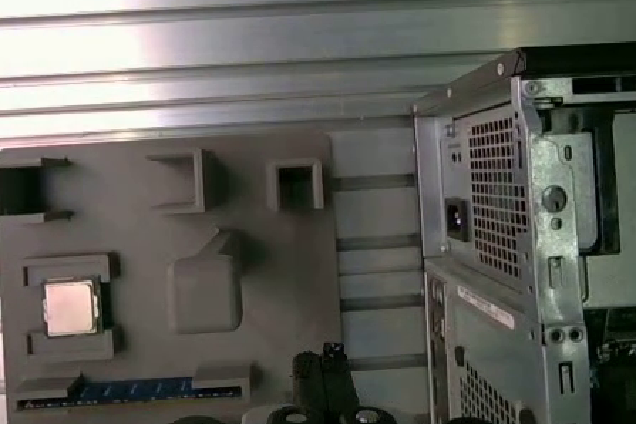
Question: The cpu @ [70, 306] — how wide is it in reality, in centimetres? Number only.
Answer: 3.5

